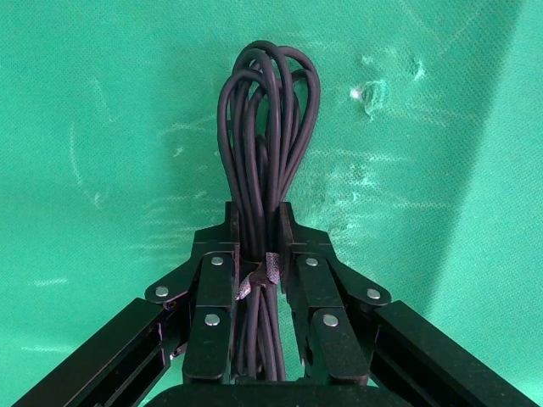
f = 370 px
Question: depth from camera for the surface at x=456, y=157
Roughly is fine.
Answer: ~0.17 metres

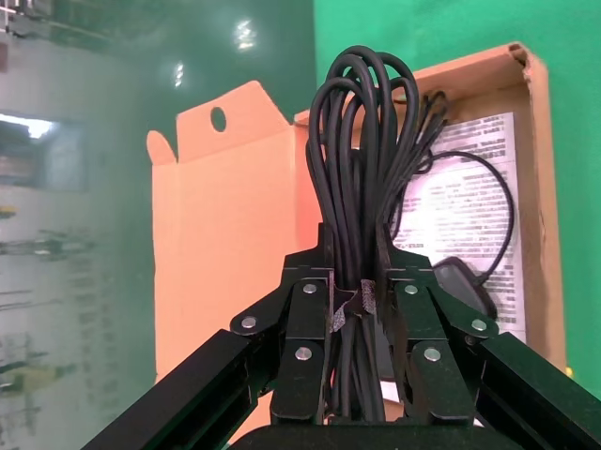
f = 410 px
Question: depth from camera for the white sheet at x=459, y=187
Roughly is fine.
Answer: ~0.27 metres

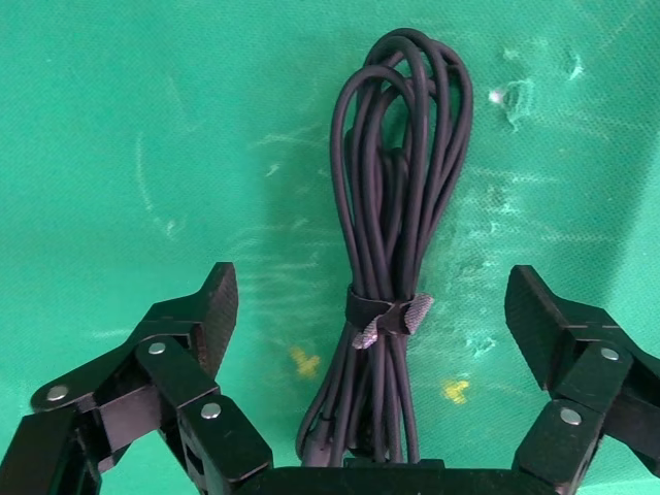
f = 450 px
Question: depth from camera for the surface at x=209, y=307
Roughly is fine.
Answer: ~0.13 metres

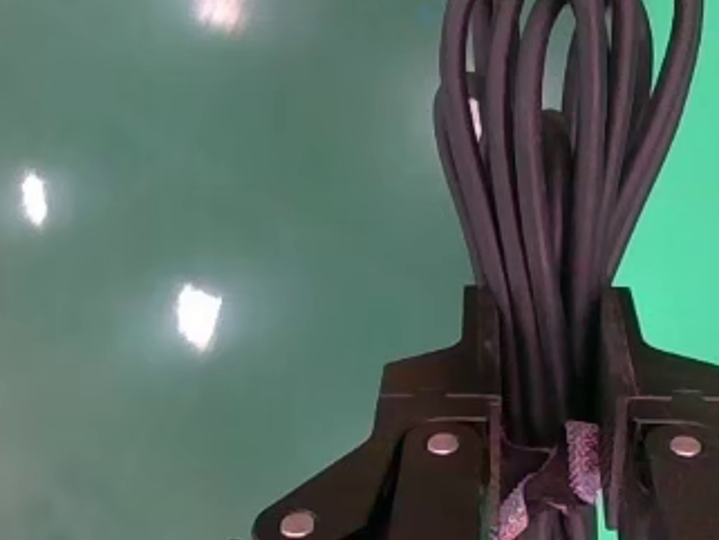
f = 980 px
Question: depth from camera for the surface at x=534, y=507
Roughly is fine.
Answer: ~0.15 metres

